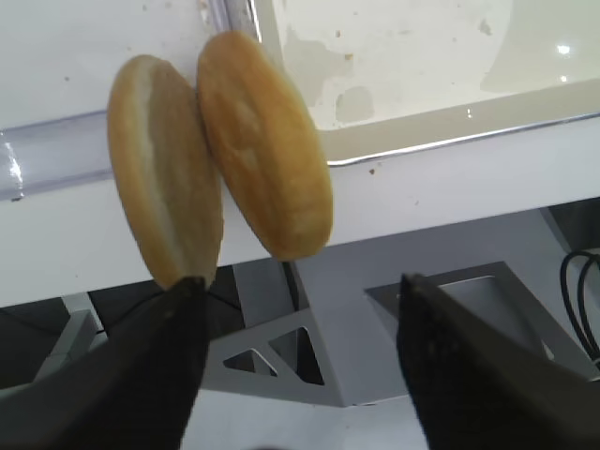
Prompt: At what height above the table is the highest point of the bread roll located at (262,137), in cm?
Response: It reaches 9.4cm.

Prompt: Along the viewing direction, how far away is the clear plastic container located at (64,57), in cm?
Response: Somewhere near 21.2cm.

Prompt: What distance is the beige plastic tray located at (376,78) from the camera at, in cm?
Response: I'd say 22.8cm.

